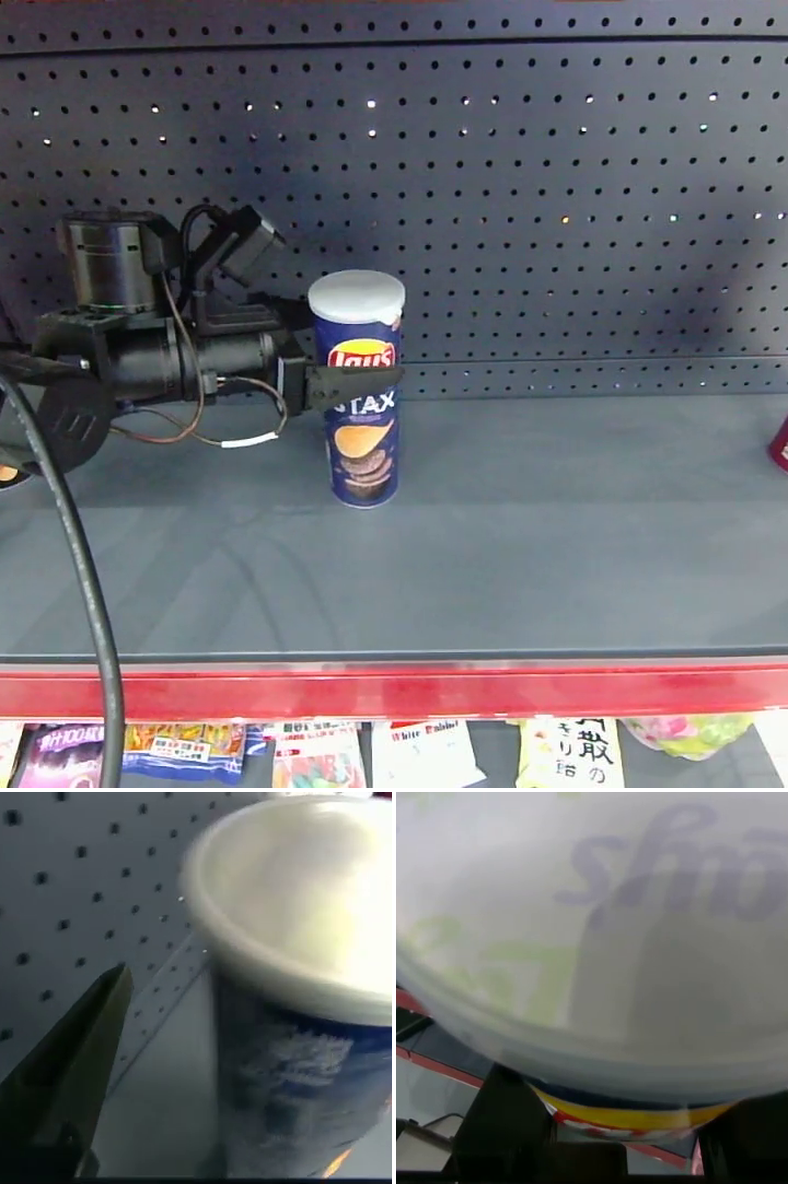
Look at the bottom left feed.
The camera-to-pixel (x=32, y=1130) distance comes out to 7.2 cm.
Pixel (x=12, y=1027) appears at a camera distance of 18.0 cm.
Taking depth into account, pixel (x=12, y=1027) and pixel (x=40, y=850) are 8.1 cm apart.
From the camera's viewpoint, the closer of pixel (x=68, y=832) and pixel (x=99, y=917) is pixel (x=68, y=832).
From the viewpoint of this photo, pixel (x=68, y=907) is 18.4 cm away.
